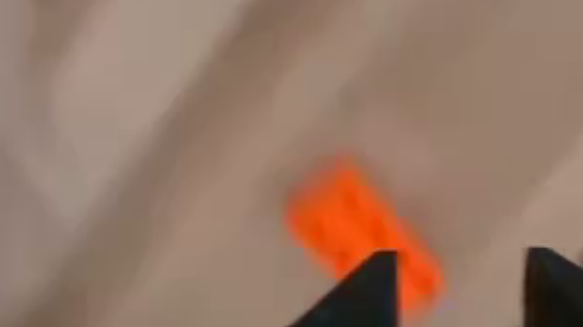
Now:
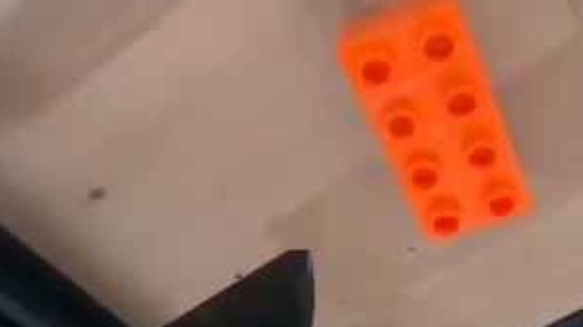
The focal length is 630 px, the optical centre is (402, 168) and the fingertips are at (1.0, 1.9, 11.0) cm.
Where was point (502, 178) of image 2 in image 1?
[420, 271]
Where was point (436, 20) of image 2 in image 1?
[348, 183]
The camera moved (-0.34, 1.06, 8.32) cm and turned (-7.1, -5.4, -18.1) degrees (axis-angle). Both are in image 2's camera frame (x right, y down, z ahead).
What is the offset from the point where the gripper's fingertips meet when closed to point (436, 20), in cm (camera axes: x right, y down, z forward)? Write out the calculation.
Match in image 1: (348, 183)
Lens distortion: small
With the camera's turn undone = (348, 183) rotated by (7.1, 5.4, 18.1) degrees = (417, 98)
Disparity in y = 98 − 20 = 78 px
Pixels from centre = 98 − 168 = -70 px
Depth = (focal length × move down − pixels from centre × move ahead) ÷ disparity = (630 × 1.06 − (-70) × 8.32) ÷ 78 = (667.8 − (-582.4)) ÷ 78 = 1250.2 ÷ 78 = 16.0 cm
Right of the camera = (x − centre x) × depth ÷ focal length = (436 − 402) × 16.0 ÷ 630 = 0.9 cm
Down from the camera = (y − centre y) × depth ÷ focal length = (20 − 168) × 16.0 ÷ 630 = -3.8 cm
Offset = (right, down, depth) − fingertips = (0.9, -3.8, 16.0) − (1.0, 1.9, 11.0) = (-0.1, -5.7, 5.0) cm
Between the fingers? no
